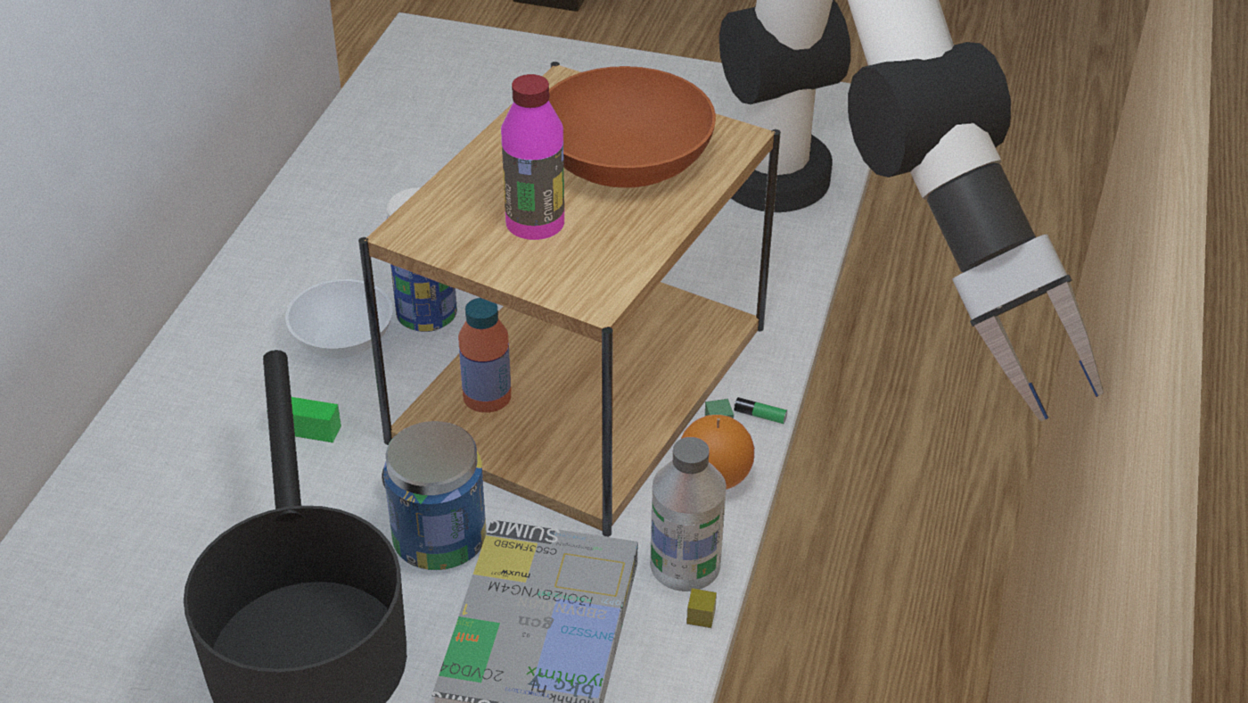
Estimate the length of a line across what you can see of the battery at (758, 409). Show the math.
True span ≈ 5.1 cm
Opposite edges: (735, 403), (786, 417)
Apparent span = sqrt((786 - 735)^2 + (417 - 403)^2) = 53 px
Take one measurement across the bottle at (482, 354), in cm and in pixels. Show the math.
True span ≈ 4.5 cm
Opposite edges: (460, 356), (509, 353)
Apparent span = sqrt((509 - 460)^2 + (356 - 353)^2) = 49 px
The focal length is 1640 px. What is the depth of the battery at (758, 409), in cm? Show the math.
Distance from the camera = focal length * true span / apparent span = 1640 * 5.1 / 53 = 157.8 cm
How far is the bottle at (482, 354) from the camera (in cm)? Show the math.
Distance from the camera = focal length * true span / apparent span = 1640 * 4.5 / 49 = 150.6 cm
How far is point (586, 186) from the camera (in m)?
1.449
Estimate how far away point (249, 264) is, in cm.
174.6
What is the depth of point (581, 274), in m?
1.358
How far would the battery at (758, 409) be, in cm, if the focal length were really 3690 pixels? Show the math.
Distance from the camera = focal length * true span / apparent span = 3690 * 5.1 / 53 = 355.1 cm
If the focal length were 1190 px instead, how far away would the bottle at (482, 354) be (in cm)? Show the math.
Distance from the camera = focal length * true span / apparent span = 1190 * 4.5 / 49 = 109.3 cm
